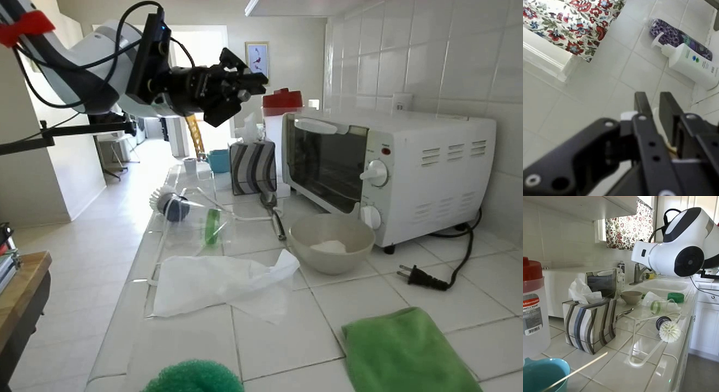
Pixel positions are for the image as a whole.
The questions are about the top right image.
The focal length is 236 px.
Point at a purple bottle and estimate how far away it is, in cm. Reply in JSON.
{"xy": [677, 36], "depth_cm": 72.9}
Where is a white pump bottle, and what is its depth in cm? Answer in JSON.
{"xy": [695, 64], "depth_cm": 62.8}
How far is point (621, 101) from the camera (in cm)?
61.5
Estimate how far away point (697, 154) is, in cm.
9.9
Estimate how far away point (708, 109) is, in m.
0.61
